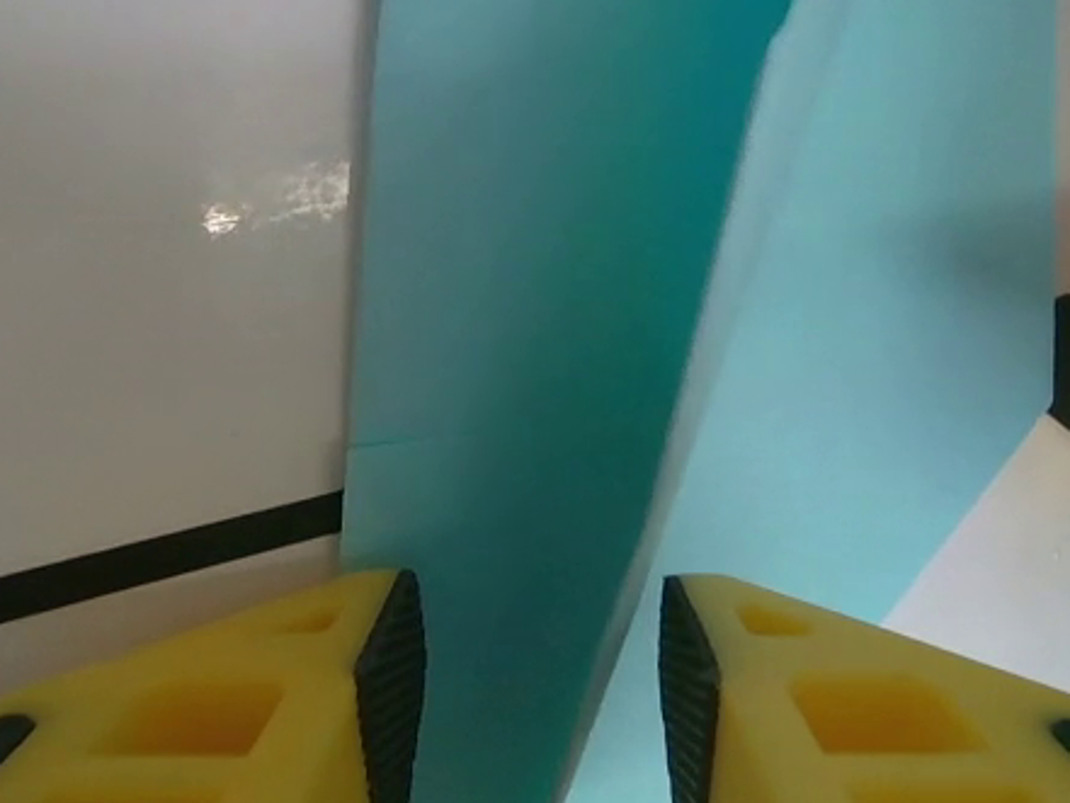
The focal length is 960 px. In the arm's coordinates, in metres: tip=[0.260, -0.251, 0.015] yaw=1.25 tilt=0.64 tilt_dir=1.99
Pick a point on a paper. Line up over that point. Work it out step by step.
Paper: pixel (581, 166)
Where the gripper would land: (516, 598)
Gap right in the picture ≈ 0.006 m
Gap up in the picture ≈ 0.044 m
Picture right, in the arm's axes = (cos(yaw), sin(yaw)) = (cos(1.25), sin(1.25)) = (0.315, 0.949)
Picture up, in the arm's axes = (-sin(yaw), cos(yaw)) = (-0.949, 0.315)
Move = gap right × picture right + gap up × picture up = 0.006 × (0.315, 0.949) + 0.044 × (-0.949, 0.315) = (-0.040, 0.020) m
New position = tip + move = (0.260, -0.251) + (-0.040, 0.020) = (0.220, -0.231) m
Length of the move = √((-0.040)² + 0.020²) = 0.045 m
Lined up already (within 0.02 m)? 0.045 ≥ 0.02, so no
